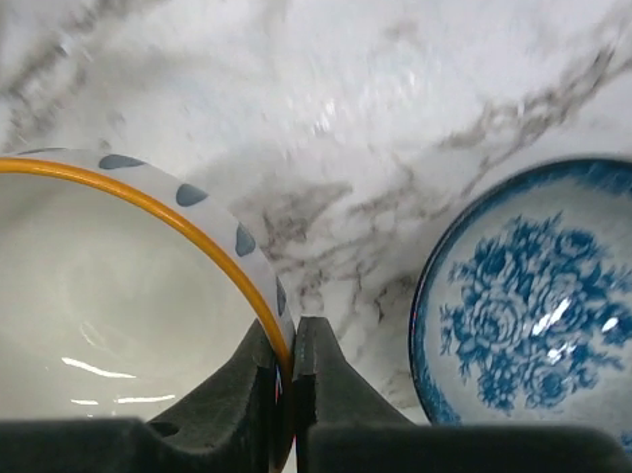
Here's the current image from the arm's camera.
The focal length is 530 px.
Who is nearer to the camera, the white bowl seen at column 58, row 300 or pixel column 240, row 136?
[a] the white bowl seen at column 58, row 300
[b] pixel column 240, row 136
a
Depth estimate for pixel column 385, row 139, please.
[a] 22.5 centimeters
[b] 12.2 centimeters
a
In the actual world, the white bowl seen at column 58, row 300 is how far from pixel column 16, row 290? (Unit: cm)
1.1 centimeters
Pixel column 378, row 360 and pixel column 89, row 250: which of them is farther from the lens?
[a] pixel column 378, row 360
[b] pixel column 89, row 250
a
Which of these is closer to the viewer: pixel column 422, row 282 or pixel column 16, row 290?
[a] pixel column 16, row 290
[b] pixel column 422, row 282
a
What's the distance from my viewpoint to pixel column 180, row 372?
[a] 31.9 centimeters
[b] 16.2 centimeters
b
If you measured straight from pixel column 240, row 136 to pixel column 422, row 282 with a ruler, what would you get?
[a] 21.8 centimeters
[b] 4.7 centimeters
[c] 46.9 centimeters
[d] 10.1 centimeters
d
